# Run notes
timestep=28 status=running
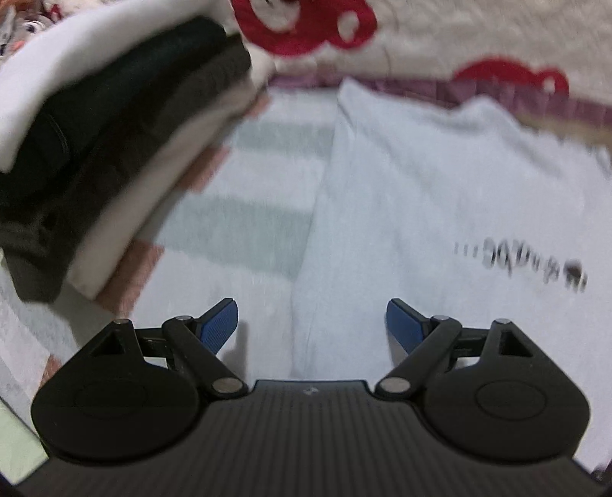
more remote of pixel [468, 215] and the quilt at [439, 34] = quilt at [439, 34]
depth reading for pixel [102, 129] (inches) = 5.1
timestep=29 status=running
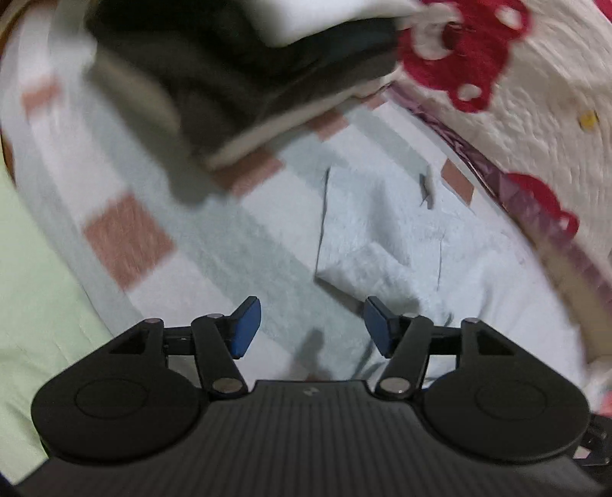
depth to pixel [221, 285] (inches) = 7.6
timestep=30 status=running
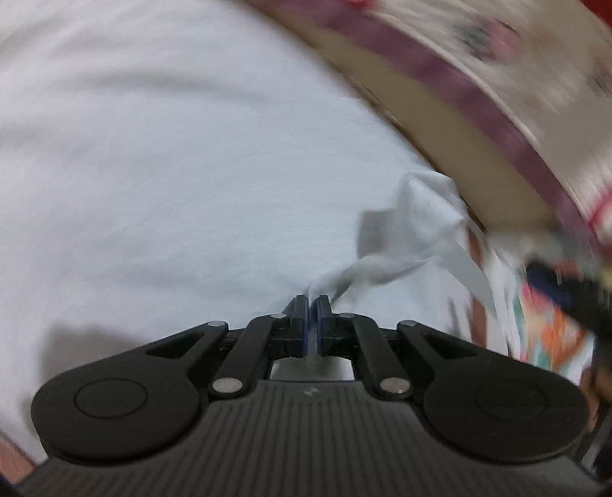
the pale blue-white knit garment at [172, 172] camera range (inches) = 6.4
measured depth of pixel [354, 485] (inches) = 1.3
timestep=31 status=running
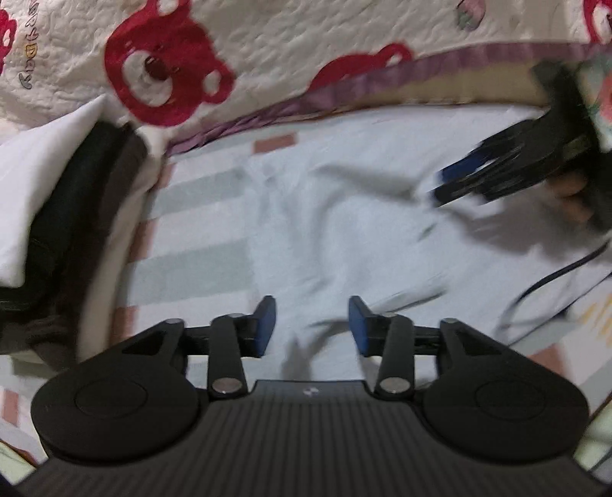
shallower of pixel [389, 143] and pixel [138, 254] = pixel [138, 254]
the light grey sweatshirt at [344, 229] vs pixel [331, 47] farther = pixel [331, 47]
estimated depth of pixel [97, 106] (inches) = 10.4
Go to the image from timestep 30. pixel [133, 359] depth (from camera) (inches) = 2.5
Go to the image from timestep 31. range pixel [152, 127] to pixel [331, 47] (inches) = 13.1
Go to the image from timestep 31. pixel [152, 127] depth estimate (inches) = 16.8
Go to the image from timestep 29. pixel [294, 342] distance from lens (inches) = 7.7
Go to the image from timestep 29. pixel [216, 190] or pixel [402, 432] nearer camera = pixel [402, 432]
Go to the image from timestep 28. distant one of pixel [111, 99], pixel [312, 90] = pixel [312, 90]
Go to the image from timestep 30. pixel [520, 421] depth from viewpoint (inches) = 1.6
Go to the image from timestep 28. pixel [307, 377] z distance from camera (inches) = 5.9
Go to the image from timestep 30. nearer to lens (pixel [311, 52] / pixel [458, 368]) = pixel [458, 368]
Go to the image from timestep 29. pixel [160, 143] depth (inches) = 8.5
